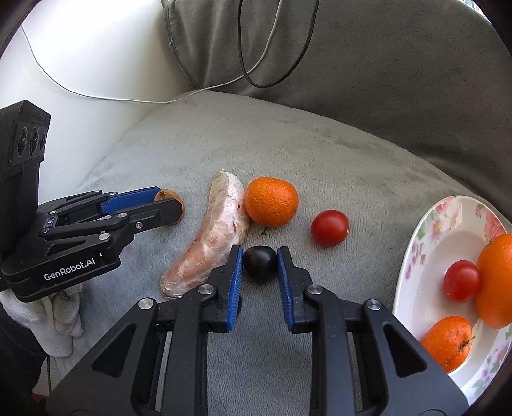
Q1. Distance from the tomato seen at column 329, row 226 to the small orange seen at column 271, row 201?
A1. 4 centimetres.

Q2. How far should the jaws open to grab the small orange seen at column 271, row 201?
A2. 4 centimetres.

Q3. Compute the depth of the tomato seen at column 329, row 226 in camera coordinates.
A3. 12 centimetres.

Q4. What's the camera's distance to the small orange seen at column 271, row 201?
A4. 12 centimetres.

